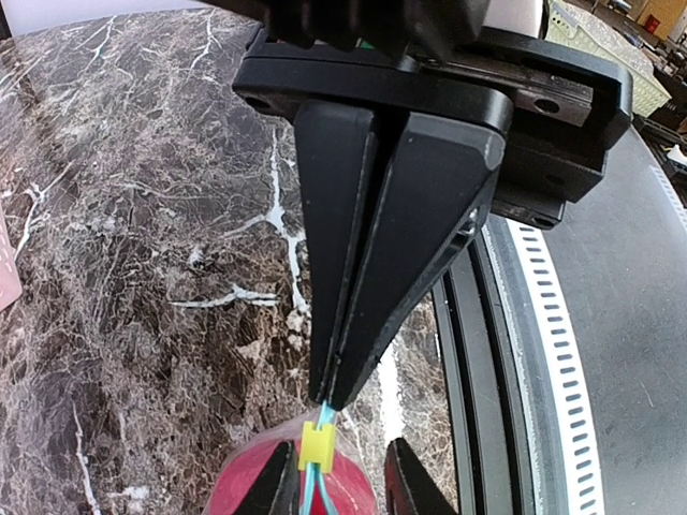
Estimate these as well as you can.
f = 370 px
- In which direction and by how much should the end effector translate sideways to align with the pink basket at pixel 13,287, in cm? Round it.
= 24 to the left
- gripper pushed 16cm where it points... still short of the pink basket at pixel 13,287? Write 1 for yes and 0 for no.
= 0
